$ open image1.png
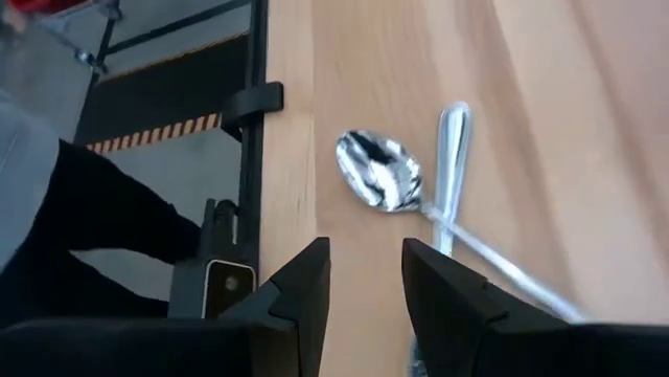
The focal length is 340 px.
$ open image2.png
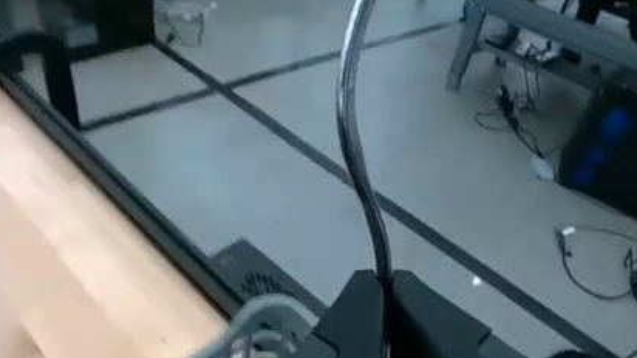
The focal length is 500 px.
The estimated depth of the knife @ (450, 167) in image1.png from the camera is 8 inches.
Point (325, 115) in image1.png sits 10 inches from the camera.
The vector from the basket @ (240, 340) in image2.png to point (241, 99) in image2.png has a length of 86 inches.
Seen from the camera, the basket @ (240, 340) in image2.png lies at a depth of 8 inches.
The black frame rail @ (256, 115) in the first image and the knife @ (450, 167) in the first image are 6 inches apart.
